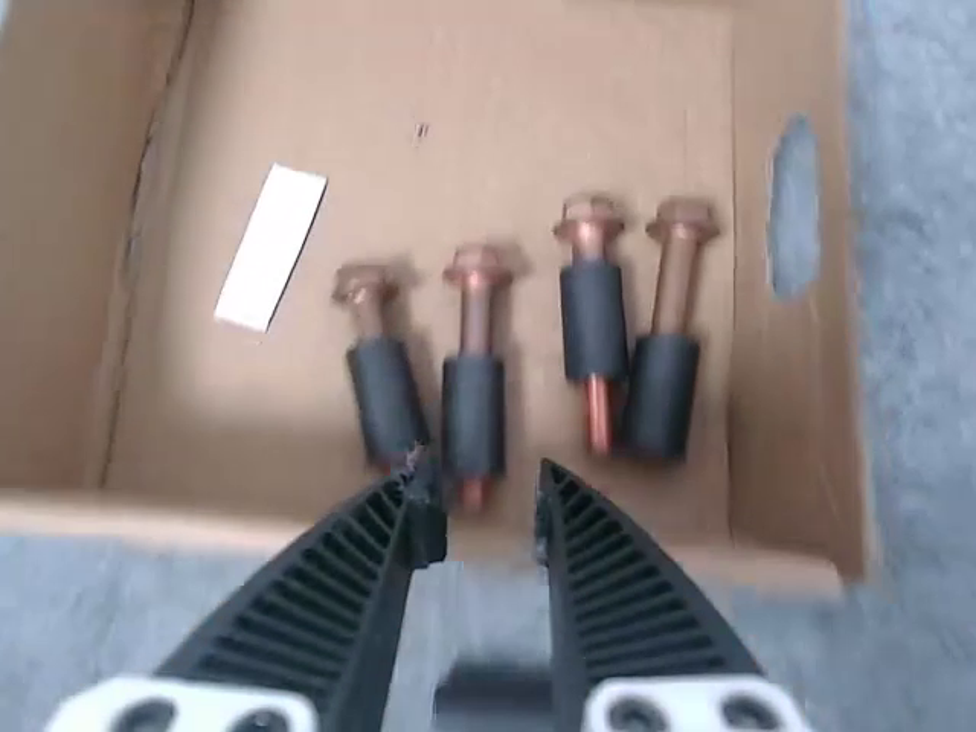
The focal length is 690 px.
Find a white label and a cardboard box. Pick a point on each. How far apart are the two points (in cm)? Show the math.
White label: pixel (272, 246), depth: about 21.4 cm
Cardboard box: pixel (459, 92), depth: about 22.5 cm
Gap across the image: about 7.8 cm
Depth gap = 22.5 - 21.4 = 1.1 cm
Distance = sqrt(gap across the image^2 + depth gap^2) = sqrt(7.8^2 + 1.1^2) = 7.9 cm
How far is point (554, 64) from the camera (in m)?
0.23
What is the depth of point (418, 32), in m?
0.23
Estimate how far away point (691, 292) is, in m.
0.21
